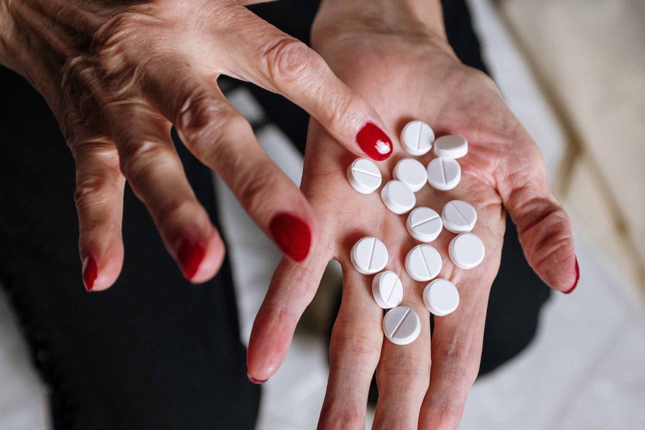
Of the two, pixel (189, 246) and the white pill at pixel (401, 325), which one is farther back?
white pill at pixel (401, 325)
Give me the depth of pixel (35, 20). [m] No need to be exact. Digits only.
0.25
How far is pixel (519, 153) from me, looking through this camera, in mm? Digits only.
257
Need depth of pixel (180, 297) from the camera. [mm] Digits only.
296
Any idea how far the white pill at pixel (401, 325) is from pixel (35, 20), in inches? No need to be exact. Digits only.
6
